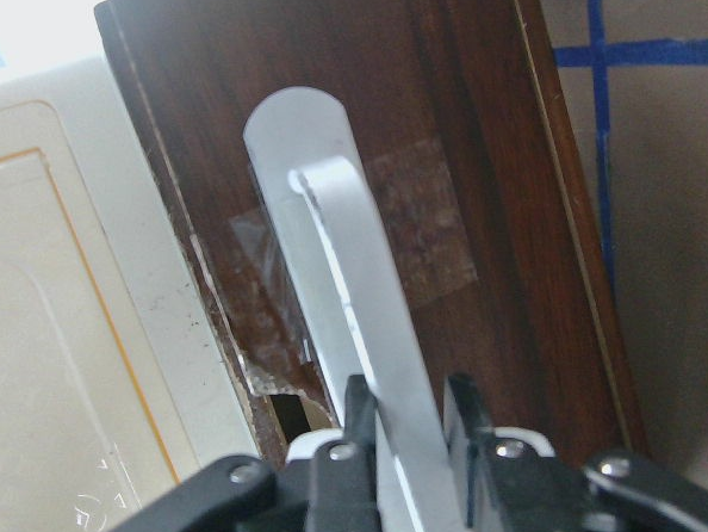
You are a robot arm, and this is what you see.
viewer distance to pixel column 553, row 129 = 28.3 centimetres.
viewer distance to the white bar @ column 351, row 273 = 14.1 centimetres.
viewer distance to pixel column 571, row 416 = 30.5 centimetres.
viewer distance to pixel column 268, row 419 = 26.3 centimetres.
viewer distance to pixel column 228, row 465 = 10.5 centimetres.
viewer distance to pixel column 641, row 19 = 22.2 centimetres.
